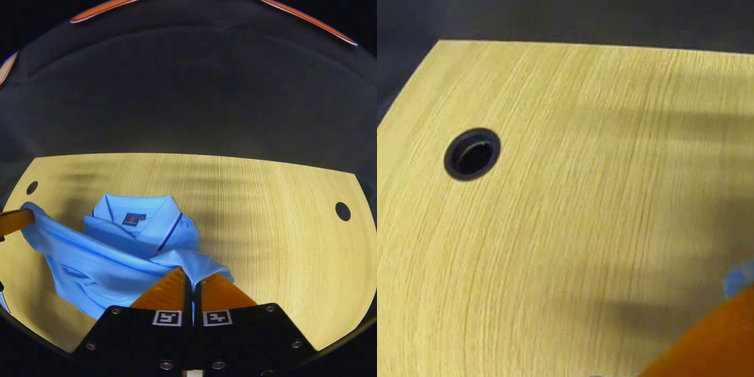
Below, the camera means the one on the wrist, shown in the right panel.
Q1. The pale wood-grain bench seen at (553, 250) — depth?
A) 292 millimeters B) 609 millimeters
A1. A

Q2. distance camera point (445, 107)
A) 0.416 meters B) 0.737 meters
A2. A

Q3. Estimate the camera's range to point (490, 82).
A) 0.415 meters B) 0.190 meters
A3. A

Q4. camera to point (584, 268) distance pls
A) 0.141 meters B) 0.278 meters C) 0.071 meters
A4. B

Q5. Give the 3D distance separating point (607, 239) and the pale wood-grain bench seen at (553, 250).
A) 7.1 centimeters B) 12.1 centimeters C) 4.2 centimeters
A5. C

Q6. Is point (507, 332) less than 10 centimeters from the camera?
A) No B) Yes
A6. A

